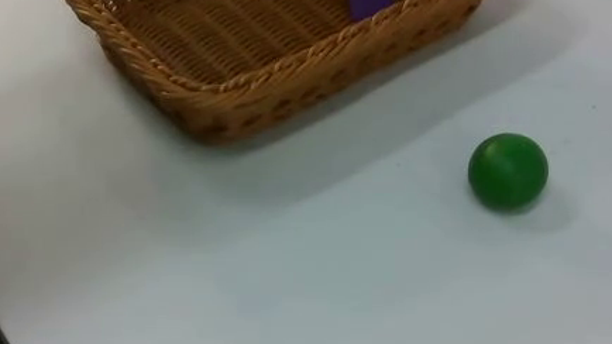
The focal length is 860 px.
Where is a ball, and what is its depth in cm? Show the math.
Location: (506, 167)
Endpoints: (508, 133), (508, 210)
Size in pixels = 210 − 133 = 77 px
Real size ≈ 4.5 cm
Depth = focal length × real size ÷ size in pixels = 860 × 4.5 ÷ 77 = 50.3 cm
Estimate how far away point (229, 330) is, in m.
0.456
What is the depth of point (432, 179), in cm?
52.8
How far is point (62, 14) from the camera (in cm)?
65.0
